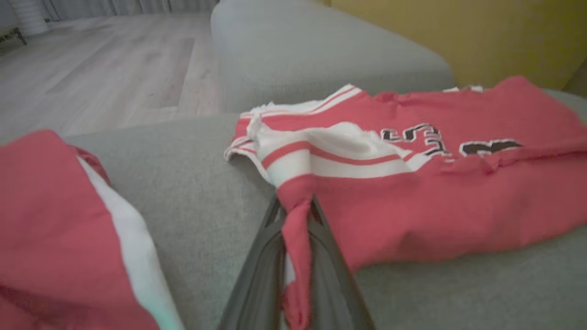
- Of the two, the surface at (x=318, y=31) and the surface at (x=49, y=94), which is closest to the camera?
= surface at (x=318, y=31)
- Tell me how much more distant the surface at (x=367, y=168) is than the surface at (x=428, y=228). [cm] Roughly is fine. Number only.
= 2
- Which object has the greater depth, the surface at (x=357, y=41) or the surface at (x=208, y=87)?
= surface at (x=208, y=87)
- What's the camera's distance to the surface at (x=311, y=228) (cm)? Roughly is fine. Number only.
= 8
- How far does the surface at (x=428, y=228) sit from the surface at (x=357, y=41) (cm)? Roughly is fine. Number only.
= 58
